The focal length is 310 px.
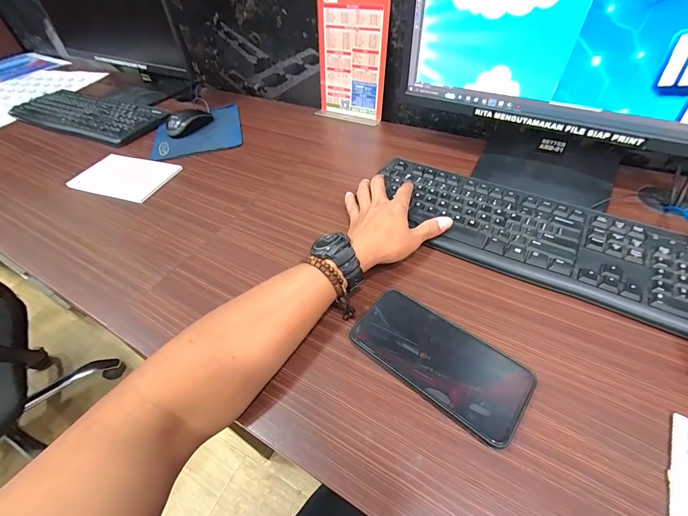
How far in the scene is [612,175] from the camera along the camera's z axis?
0.48m

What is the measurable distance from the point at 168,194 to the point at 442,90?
0.50 meters

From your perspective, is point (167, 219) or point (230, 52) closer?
point (167, 219)

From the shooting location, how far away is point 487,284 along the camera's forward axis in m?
0.37

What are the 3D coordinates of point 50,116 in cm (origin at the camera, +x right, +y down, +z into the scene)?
(-68.2, -33.0, 72.2)

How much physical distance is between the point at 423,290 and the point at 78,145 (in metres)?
0.82

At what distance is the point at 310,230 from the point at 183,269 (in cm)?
18.1

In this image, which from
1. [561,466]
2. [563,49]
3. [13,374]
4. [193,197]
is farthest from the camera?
[13,374]

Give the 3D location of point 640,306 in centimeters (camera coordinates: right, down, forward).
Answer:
(30.3, 4.9, 31.6)

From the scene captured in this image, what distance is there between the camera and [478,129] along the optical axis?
60.7 centimetres

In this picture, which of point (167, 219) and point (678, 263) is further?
point (167, 219)

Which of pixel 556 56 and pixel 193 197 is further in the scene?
pixel 193 197

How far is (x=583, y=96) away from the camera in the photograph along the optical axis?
15.99 inches

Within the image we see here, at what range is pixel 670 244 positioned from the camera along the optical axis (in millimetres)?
360

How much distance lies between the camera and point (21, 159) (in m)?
0.65

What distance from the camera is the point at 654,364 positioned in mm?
291

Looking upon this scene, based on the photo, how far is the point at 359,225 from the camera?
1.210 feet

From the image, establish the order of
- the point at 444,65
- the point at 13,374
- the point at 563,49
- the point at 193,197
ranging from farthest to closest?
1. the point at 13,374
2. the point at 193,197
3. the point at 444,65
4. the point at 563,49

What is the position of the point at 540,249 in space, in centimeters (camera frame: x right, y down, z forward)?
(23.4, -1.0, 37.0)

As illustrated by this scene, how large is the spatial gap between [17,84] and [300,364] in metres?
1.39

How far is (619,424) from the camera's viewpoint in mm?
261

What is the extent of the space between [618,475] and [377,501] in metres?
0.19

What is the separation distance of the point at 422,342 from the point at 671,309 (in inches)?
9.85
